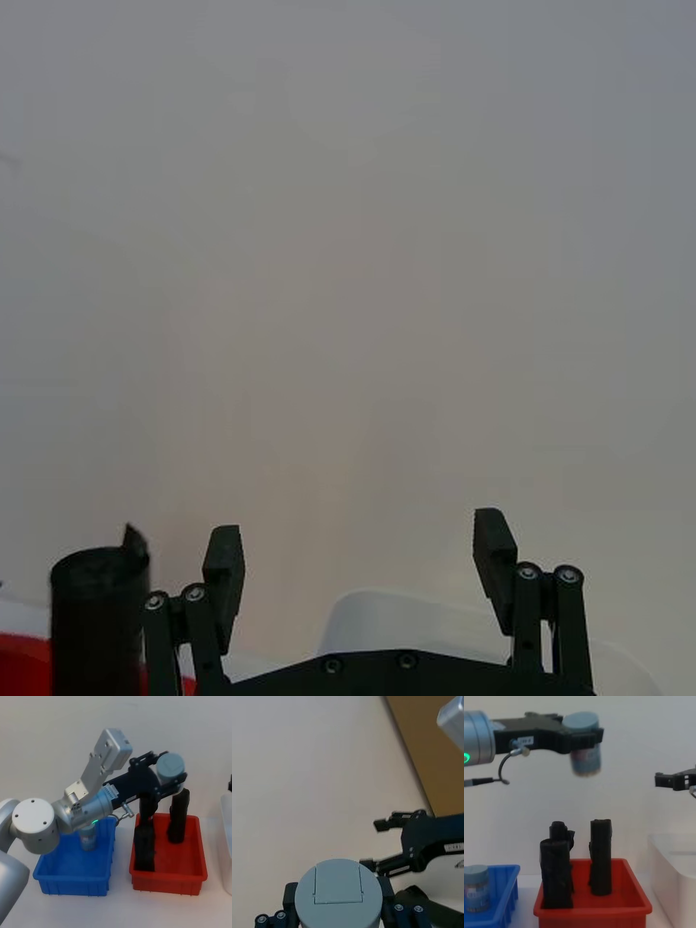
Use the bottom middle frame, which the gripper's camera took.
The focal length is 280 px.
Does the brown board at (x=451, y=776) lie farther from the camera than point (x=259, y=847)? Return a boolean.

true

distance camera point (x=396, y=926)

approx. 164 mm

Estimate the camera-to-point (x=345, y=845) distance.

approx. 641 mm

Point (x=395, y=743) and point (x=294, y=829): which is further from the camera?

point (x=395, y=743)

